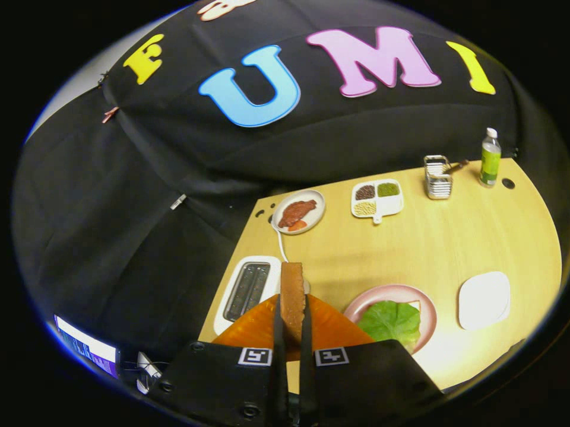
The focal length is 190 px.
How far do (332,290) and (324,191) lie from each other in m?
0.426

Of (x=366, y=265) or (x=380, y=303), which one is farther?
(x=366, y=265)

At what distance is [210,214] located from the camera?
976mm

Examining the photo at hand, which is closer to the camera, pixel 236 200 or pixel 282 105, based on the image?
pixel 282 105

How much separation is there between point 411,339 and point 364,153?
2.111 feet

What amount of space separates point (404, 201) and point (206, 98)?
770mm

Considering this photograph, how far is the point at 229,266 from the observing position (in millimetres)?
666

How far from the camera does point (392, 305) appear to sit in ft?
0.977

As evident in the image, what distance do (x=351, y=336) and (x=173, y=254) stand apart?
93.6 centimetres

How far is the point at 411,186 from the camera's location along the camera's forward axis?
0.524 meters

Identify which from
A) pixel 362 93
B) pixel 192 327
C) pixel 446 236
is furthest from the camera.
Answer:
pixel 192 327

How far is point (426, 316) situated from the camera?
0.254 metres

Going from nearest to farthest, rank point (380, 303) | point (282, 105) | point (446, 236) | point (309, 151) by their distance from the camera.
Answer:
point (380, 303) < point (446, 236) < point (282, 105) < point (309, 151)

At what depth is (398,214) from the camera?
19.07 inches

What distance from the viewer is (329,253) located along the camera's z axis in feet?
1.679

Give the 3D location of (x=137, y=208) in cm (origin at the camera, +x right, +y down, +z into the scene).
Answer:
(-67.7, -3.5, 70.4)

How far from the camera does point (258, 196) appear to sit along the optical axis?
93.6 centimetres

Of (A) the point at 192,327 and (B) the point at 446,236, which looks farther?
(A) the point at 192,327

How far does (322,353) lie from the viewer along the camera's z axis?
0.063 metres

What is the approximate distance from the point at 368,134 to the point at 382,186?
203 mm

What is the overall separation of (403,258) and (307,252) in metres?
0.268

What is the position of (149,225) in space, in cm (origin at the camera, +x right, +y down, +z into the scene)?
(-62.8, 5.3, 74.1)

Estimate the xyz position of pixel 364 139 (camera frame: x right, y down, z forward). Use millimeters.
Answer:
(262, -290, 569)
